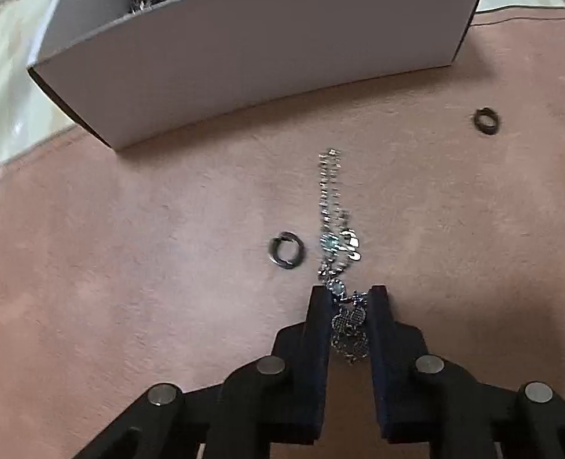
Input: What's the z-distance of the spot at pixel [104, 102] from the camera?
(1) 1021 millimetres
(2) 132 millimetres
(3) 516 millimetres
(4) 261 millimetres
Output: (2) 132 millimetres
Input: Taking 100 millimetres as the threshold, is the spot at pixel [196, 420] beyond it from the camera?
(1) No
(2) Yes
Output: (1) No
Input: Is the spot at pixel [256, 168] in excess of 90 millimetres from the lens?
(1) No
(2) Yes
Output: (2) Yes
Input: How far from the camera would you say the spot at pixel [343, 87] is?
(1) 298 millimetres
(2) 159 millimetres
(3) 560 millimetres
(4) 84 millimetres
Output: (2) 159 millimetres
Input: Determine the distance from the spot at pixel [154, 253] to the spot at pixel [413, 13].
(1) 253 millimetres
(2) 88 millimetres
(3) 52 millimetres
(4) 149 millimetres
Output: (4) 149 millimetres
Input: How far into the scene is the spot at pixel [526, 203], counting from the camera?
(1) 132 millimetres
(2) 230 millimetres
(3) 75 millimetres
Output: (1) 132 millimetres
Input: Is the spot at pixel [154, 253] less than 60 millimetres from the camera?
(1) No
(2) Yes
Output: (1) No
